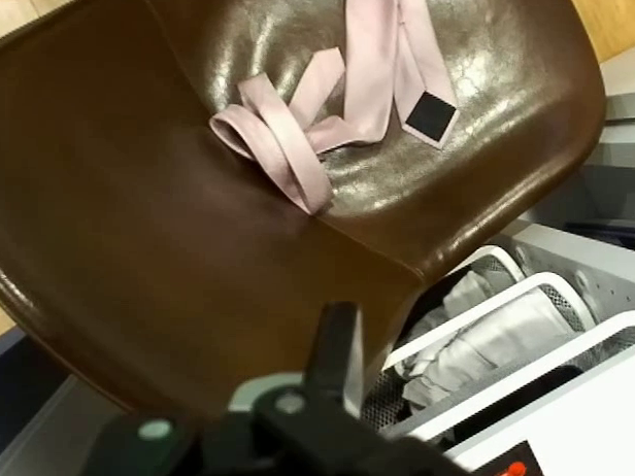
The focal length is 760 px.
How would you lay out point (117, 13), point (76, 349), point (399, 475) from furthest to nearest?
point (117, 13) > point (76, 349) > point (399, 475)

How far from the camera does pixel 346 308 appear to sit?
15.1 cm

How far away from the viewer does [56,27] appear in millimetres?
697

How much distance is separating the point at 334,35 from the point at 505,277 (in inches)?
13.37

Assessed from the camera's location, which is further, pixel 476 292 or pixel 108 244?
pixel 476 292

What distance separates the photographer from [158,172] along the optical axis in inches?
27.54

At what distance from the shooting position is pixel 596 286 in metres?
0.705

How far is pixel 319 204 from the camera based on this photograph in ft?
2.694

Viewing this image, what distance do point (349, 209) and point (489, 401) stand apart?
1.096ft

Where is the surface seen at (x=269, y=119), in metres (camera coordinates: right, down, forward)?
(-0.048, -0.124, 0.805)

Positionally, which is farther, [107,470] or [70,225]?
[70,225]

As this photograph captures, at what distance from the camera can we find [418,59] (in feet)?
2.742

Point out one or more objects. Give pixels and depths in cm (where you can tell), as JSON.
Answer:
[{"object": "pink tie", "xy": [372, 36]}, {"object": "brown chair", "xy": [67, 212], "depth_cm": 57.7}]

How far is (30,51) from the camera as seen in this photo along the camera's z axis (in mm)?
650

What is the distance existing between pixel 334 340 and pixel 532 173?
762mm

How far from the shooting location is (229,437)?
0.119 metres

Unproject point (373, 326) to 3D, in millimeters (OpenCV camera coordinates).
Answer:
(59, 91, 779)

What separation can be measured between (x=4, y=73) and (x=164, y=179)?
0.151 metres
